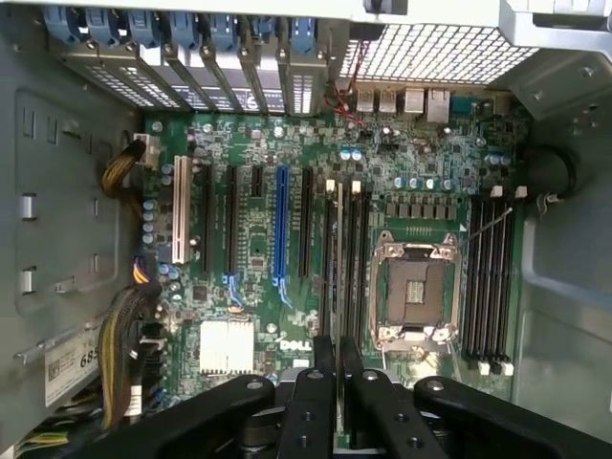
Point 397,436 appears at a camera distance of 76mm.
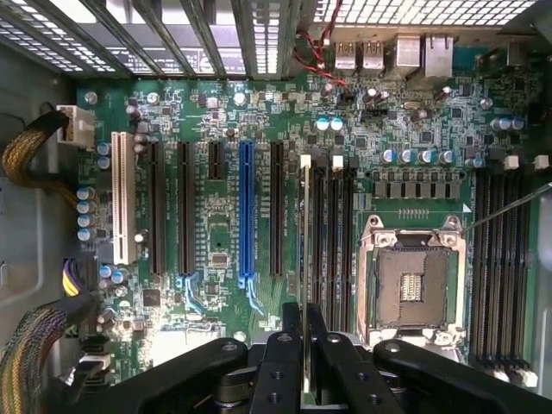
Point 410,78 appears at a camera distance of 222mm.
